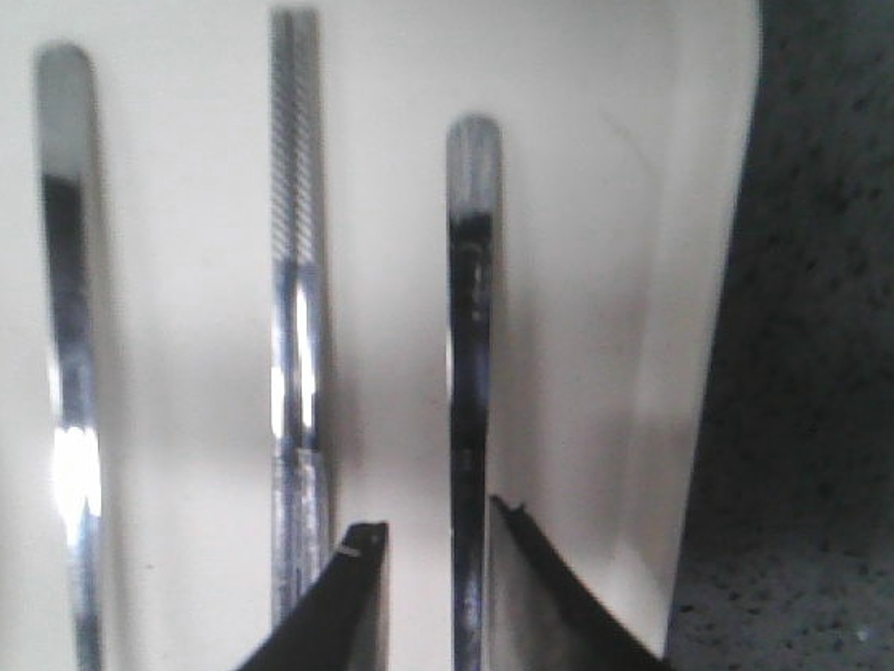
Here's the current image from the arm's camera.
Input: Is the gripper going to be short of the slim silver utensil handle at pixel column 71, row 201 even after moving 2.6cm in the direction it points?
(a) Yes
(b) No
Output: a
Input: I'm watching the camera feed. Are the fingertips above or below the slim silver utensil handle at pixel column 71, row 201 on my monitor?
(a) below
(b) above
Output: a
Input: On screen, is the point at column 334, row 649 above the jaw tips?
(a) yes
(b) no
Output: b
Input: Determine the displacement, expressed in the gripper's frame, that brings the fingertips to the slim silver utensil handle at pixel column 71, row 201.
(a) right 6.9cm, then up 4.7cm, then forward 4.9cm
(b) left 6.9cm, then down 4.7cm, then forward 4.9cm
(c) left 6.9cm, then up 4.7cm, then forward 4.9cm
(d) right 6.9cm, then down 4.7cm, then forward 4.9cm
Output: c
